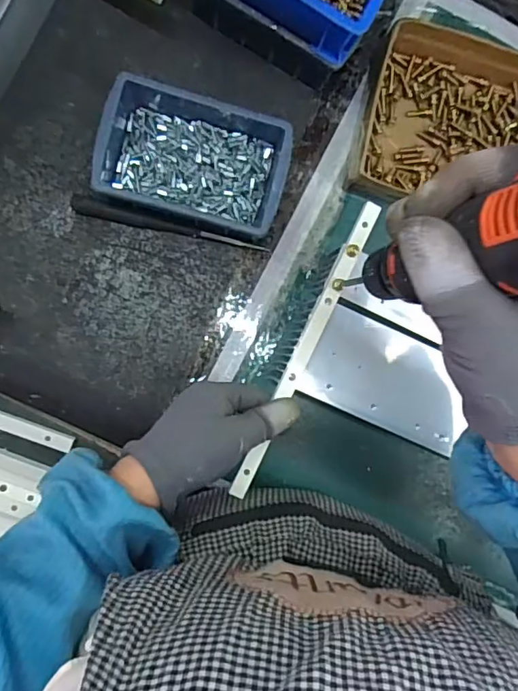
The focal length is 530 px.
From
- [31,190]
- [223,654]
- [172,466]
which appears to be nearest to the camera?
[223,654]

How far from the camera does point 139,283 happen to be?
458 mm

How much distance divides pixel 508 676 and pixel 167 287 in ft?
1.174

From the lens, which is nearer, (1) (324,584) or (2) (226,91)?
(1) (324,584)

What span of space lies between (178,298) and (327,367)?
14.5 cm

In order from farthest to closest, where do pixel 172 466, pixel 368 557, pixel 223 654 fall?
1. pixel 368 557
2. pixel 172 466
3. pixel 223 654

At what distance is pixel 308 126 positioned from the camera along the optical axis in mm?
474

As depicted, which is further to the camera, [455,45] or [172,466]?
[455,45]

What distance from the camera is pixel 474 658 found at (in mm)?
223

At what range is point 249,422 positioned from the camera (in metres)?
0.372

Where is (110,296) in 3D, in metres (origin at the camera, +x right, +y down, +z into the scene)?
(-0.128, -0.042, 0.455)

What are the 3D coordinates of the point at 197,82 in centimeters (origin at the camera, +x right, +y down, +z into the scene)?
(-5.4, -23.3, 46.6)

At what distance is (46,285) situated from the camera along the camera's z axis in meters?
0.446

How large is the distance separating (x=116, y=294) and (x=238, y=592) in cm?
28.4

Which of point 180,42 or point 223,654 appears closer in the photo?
point 223,654

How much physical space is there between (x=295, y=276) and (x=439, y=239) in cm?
28.8

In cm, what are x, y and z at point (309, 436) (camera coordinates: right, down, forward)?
(4.6, 8.3, 47.7)

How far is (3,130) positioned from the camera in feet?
1.460

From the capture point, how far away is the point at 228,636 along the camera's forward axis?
0.217m

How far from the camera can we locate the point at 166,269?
46.1cm

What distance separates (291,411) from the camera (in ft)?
1.292

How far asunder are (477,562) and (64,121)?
1.726ft

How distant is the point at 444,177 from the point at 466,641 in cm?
20.1
